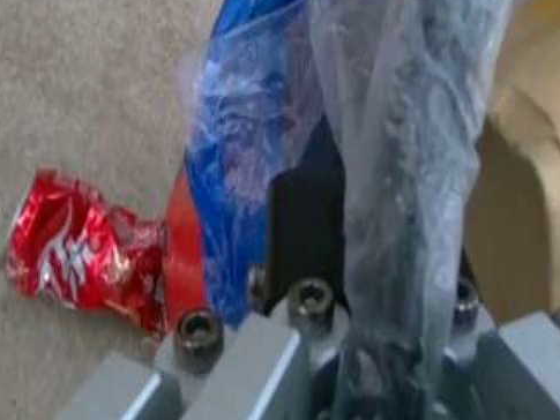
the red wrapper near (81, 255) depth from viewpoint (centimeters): 36.4
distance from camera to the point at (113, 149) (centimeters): 43.5
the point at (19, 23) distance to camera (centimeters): 42.4
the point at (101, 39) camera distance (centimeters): 45.5
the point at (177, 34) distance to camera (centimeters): 49.5
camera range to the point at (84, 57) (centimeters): 44.4
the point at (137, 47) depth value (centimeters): 47.1
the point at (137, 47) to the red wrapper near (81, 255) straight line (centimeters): 16.4
